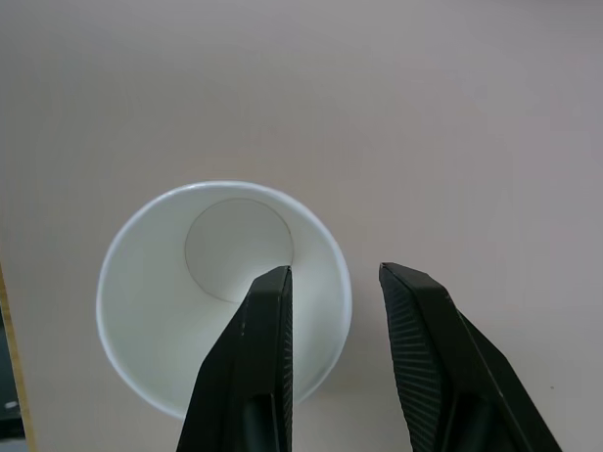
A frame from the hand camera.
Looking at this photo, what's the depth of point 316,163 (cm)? About 19.2 centimeters
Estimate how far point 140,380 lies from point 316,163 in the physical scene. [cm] About 12.2 centimeters
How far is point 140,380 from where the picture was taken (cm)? About 11.6 centimeters
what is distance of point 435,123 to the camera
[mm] About 198 millimeters
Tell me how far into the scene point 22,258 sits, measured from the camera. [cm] About 17.7 centimeters
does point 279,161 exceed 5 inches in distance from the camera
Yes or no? Yes
